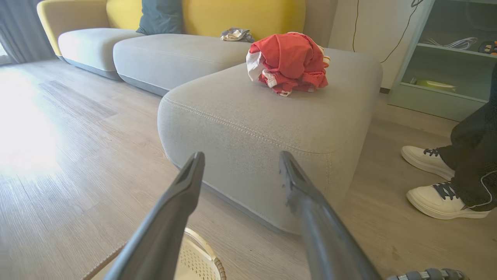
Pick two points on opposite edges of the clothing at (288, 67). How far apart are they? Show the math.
Physical size ≈ 13.7 cm
Endpoints: (283, 33), (292, 89)
Apparent size = sqrt((292 - 283)^2 + (89 - 33)^2) = 57 px
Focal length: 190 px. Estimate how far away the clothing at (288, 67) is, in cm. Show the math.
Depth = focal length * physical size / apparent size = 190 * 13.7 / 57 = 45.7 cm
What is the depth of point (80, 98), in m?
1.301
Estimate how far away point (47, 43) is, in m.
2.215
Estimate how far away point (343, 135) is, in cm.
40.1
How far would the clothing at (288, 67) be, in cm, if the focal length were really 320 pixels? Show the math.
Depth = focal length * physical size / apparent size = 320 * 13.7 / 57 = 76.9 cm
